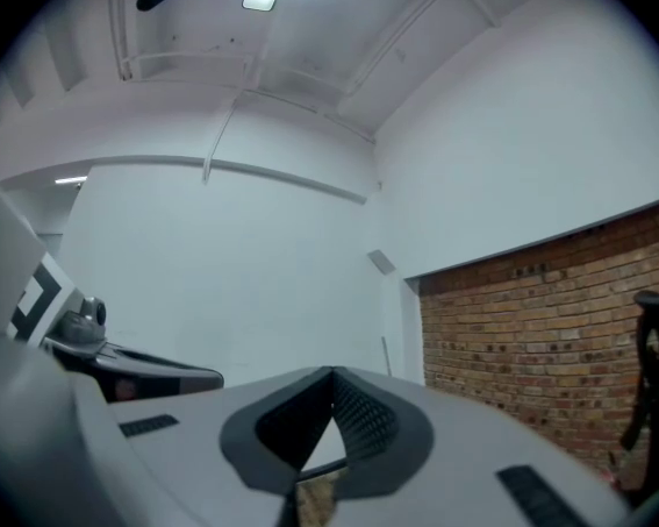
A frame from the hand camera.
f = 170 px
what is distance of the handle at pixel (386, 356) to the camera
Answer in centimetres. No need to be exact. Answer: The camera sees the handle at pixel (386, 356) at a depth of 118 cm.
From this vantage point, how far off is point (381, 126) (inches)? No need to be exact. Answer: Relative to the camera, point (381, 126) sits at a depth of 64 in.
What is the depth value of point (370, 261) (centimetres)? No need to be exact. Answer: Relative to the camera, point (370, 261) sits at a depth of 136 cm.
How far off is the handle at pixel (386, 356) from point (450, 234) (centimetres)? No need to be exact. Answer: In the real scene, point (450, 234) and the handle at pixel (386, 356) are separated by 97 cm, point to point.
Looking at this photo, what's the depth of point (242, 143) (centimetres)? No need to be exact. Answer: From where the picture was taken, point (242, 143) is about 105 cm away.
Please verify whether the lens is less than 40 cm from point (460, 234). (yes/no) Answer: no
